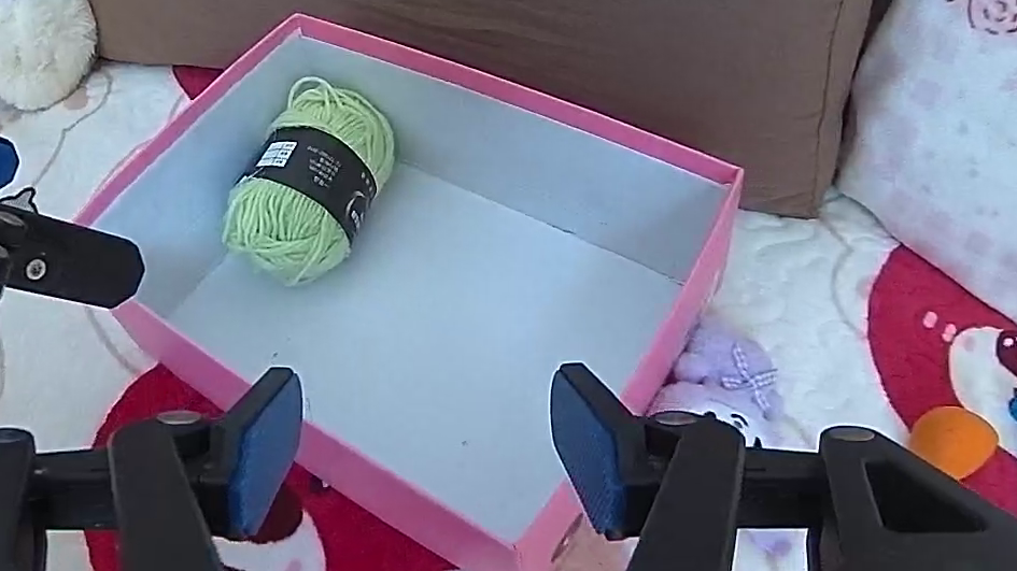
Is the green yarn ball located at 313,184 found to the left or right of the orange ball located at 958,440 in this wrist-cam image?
left

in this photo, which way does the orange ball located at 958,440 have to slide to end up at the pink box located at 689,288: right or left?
left

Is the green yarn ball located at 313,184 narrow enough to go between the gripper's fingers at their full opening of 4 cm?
no

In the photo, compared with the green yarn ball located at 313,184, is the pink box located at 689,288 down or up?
down

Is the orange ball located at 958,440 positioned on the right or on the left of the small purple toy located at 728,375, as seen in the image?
right

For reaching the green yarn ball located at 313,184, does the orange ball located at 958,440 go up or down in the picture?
up

